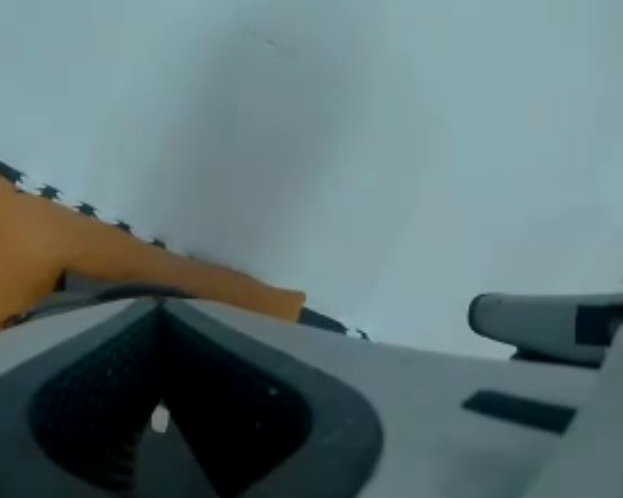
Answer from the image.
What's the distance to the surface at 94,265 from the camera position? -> Maybe 38.5 cm.
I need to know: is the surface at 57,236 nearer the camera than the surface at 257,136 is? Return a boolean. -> true
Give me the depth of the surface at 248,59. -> About 47.3 cm.
